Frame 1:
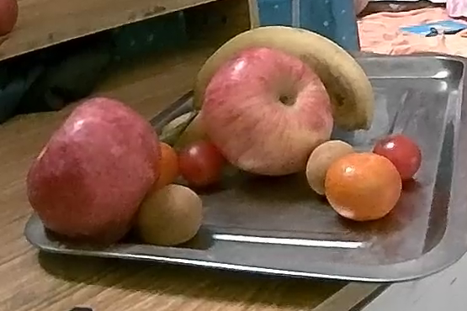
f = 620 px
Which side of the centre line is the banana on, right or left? right
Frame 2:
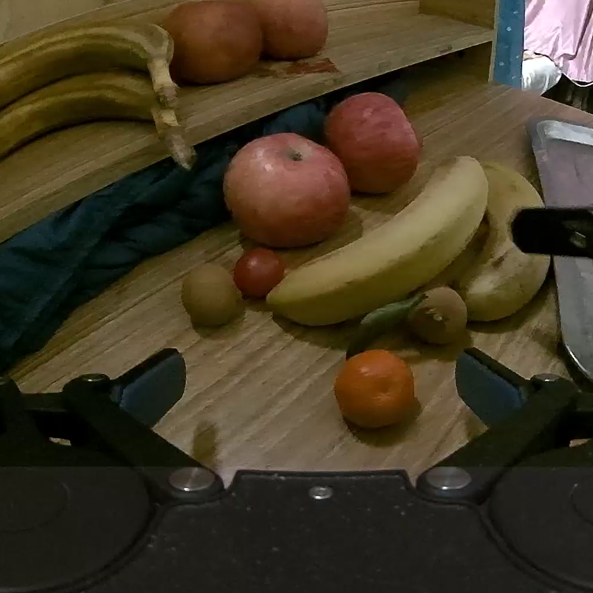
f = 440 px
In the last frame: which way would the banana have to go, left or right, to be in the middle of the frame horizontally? left
